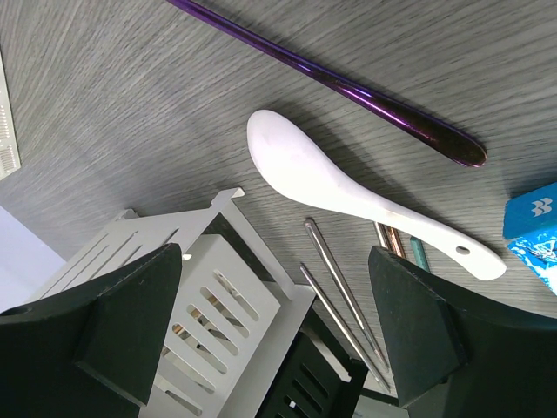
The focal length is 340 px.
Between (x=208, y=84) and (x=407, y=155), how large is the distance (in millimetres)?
101

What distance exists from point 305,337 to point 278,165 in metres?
0.16

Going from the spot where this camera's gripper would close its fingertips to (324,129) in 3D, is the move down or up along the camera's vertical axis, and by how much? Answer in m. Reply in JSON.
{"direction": "up", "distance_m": 0.054}

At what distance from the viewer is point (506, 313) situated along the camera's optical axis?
75 millimetres

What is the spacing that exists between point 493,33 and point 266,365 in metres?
0.22

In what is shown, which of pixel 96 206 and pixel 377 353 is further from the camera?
pixel 96 206

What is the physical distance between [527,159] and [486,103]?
0.03 meters

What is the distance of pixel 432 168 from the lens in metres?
0.14

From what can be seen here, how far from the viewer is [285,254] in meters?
0.25

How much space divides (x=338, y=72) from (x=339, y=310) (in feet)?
0.62

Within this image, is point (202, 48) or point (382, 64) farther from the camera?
point (202, 48)

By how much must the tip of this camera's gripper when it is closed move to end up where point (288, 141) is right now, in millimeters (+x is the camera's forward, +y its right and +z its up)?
(2, 7, 48)

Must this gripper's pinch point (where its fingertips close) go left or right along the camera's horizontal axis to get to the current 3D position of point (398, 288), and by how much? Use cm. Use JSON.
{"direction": "right", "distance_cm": 4.2}

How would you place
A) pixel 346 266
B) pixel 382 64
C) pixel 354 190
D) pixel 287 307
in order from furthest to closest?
pixel 287 307 > pixel 346 266 > pixel 354 190 > pixel 382 64

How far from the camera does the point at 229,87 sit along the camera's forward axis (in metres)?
0.16

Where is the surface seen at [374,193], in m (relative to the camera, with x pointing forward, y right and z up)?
(0.154, 0.043, 0.007)

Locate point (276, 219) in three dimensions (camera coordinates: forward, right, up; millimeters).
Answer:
(223, -2, -7)

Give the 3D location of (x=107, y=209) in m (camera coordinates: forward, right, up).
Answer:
(0.370, -0.188, -0.001)

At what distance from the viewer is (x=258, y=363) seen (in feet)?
0.77

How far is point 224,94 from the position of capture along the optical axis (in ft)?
0.55

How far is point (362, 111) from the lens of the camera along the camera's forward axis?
138mm

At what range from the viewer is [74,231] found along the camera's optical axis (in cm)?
51.4

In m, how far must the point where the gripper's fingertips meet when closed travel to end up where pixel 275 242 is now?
0.10

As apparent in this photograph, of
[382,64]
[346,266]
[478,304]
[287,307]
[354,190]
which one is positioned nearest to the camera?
[478,304]

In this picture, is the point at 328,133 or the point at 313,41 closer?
the point at 313,41

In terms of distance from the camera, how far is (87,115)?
250mm

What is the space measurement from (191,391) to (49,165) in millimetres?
307
